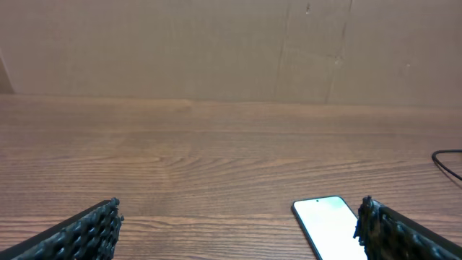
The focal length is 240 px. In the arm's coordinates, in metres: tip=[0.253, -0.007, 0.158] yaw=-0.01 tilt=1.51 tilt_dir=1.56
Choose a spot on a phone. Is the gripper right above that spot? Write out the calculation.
Phone: pixel (328, 224)
Where the gripper would land: below the image
Offset right in the image ≈ 0.133 m
Offset up in the image ≈ 0.129 m
Image right, in the arm's axes = (cos(yaw), sin(yaw)) = (cos(-0.01), sin(-0.01)) = (1.000, -0.010)
Image up, in the arm's axes = (-sin(yaw), cos(yaw)) = (0.010, 1.000)
Move = offset right × image right + offset up × image up = 0.133 × (1.000, -0.010) + 0.129 × (0.010, 1.000) = (0.134, 0.128) m
New position = tip + move = (0.253, -0.007) + (0.134, 0.128) = (0.387, 0.121) m
Length of the move = √(0.134² + 0.128²) = 0.185 m
Lined up (within 0.02 m)? 0.185 ≥ 0.02, so no
